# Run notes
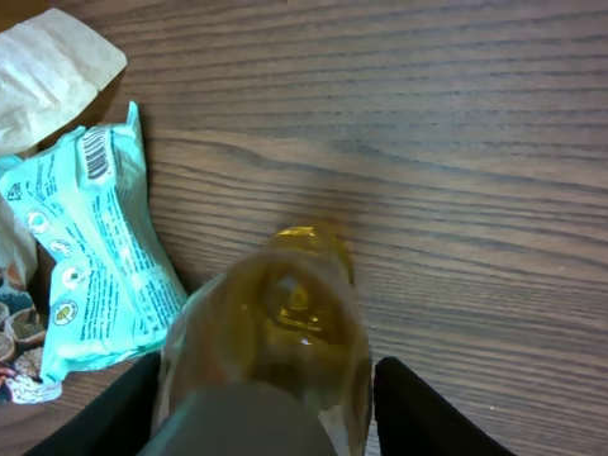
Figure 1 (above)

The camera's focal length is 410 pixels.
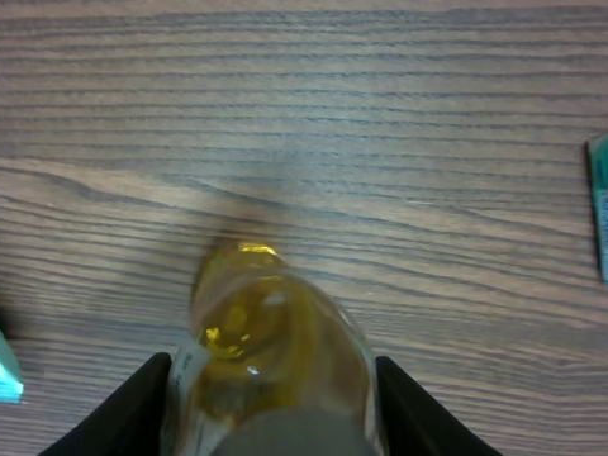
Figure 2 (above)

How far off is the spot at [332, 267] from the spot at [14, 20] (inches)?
7.7

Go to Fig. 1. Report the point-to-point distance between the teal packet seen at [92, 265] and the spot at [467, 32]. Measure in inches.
8.2

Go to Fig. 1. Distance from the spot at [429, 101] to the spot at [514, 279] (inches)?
3.6

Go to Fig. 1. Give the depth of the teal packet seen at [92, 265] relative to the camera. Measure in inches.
7.8

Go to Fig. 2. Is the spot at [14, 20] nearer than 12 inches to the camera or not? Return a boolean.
true

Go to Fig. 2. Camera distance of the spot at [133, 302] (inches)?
7.7

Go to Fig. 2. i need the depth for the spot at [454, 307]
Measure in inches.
8.4

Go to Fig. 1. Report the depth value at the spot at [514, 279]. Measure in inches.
7.5

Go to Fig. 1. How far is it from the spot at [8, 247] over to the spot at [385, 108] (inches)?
7.9

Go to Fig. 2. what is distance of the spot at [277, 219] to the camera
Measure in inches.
8.0

